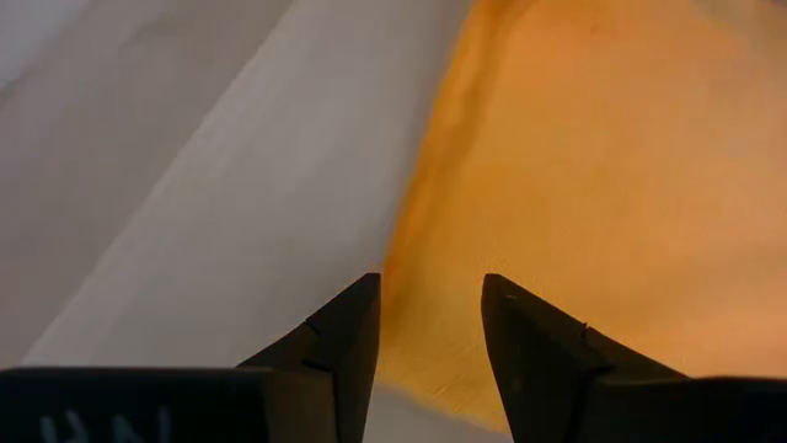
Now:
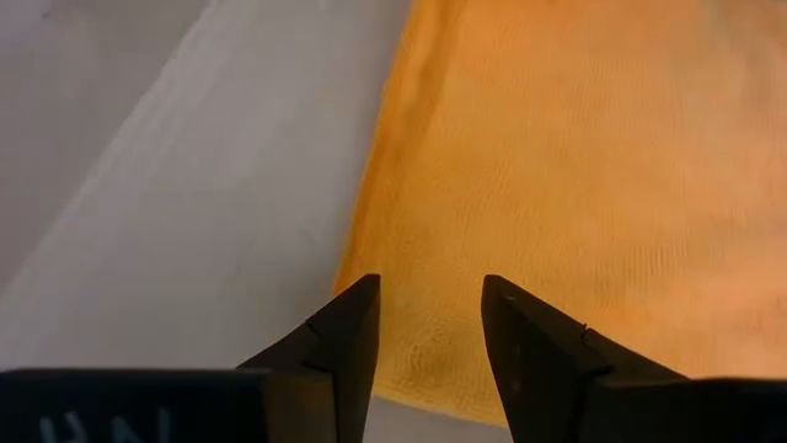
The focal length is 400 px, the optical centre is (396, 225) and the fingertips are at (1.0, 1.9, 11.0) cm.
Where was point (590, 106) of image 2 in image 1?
[628, 130]
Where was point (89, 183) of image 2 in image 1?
[158, 185]
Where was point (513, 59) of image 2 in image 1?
[555, 84]
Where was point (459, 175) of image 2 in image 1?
[497, 190]
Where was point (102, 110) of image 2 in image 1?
[175, 117]
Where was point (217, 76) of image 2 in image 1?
[281, 88]
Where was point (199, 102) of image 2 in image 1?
[264, 112]
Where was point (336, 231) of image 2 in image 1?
[380, 238]
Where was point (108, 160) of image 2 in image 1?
[177, 164]
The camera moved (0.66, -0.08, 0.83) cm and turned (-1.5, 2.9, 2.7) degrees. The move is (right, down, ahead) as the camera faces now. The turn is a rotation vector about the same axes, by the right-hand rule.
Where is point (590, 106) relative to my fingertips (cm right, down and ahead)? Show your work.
In image 1: (628, 130)
Lens distortion: small
Corrected for the turn = (628, 130) rotated by (1.5, -2.9, -2.7) degrees = (598, 111)
Parallax in x = 598 − 590 = 8 px, too small to triangulate
Depth by eye ≈ 15.0 cm
Right of the camera = (x − centre x) × depth / focal length = (590 − 396) × 15.0 / 400 = 7.3 cm
Down from the camera = (y − centre y) × depth / focal length = (106 − 225) × 15.0 / 400 = -4.5 cm
Offset = (right, down, depth) − fingertips = (7.3, -4.5, 15.0) − (1.0, 1.9, 11.0) = (6.3, -6.4, 4.0) cm
Between the fingers? no
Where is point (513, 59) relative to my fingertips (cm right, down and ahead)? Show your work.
In image 1: (555, 84)
Lens distortion: small, but the point shifts too little to triangulate reliably
Depth by eye ≈ 14.3 cm
Right of the camera = (x − centre x) × depth / focal length = (513 − 396) × 14.3 / 400 = 4.2 cm
Down from the camera = (y − centre y) × depth / focal length = (59 − 225) × 14.3 / 400 = -5.9 cm
Offset = (right, down, depth) − fingertips = (4.2, -5.9, 14.3) − (1.0, 1.9, 11.0) = (3.2, -7.8, 3.3) cm
Between the fingers? no
